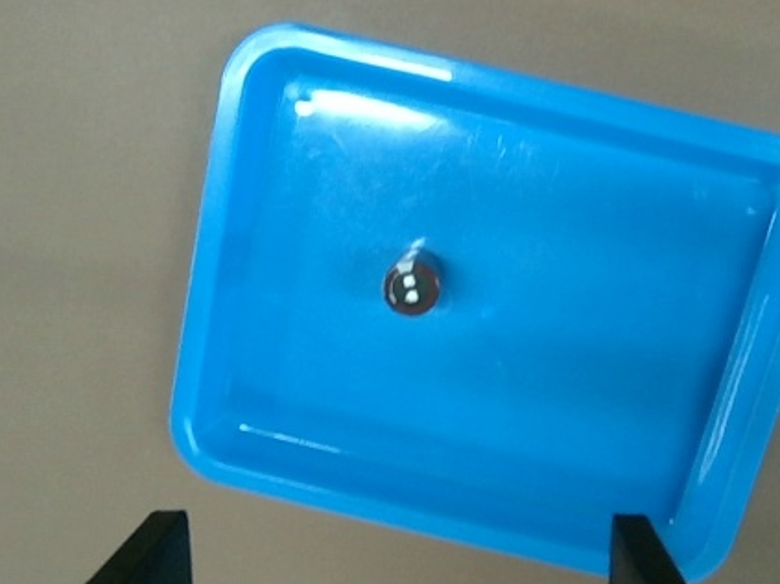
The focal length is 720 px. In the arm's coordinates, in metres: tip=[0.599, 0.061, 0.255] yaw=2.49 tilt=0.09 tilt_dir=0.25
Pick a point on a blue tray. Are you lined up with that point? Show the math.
Blue tray: at (626, 253)
Where the gripper would land: (452, 320)
Gap right in the image ≈ 0.099 m
Gap up in the image ≈ 0.038 m
Image right, in the arm's axes = (cos(yaw), sin(yaw)) = (cos(2.49), sin(2.49)) = (-0.795, 0.606)
Image up, in the arm's axes = (-sin(yaw), cos(yaw)) = (-0.606, -0.795)
Move = gap right × image right + gap up × image up = 0.099 × (-0.795, 0.606) + 0.038 × (-0.606, -0.795) = (-0.102, 0.030) m
Goal = tip + move = (0.599, 0.061) + (-0.102, 0.030) = (0.497, 0.091) m
Distance to move = √((-0.102)² + 0.030²) = 0.106 m
Lined up (within 0.02 m)? 0.106 ≥ 0.02, so no
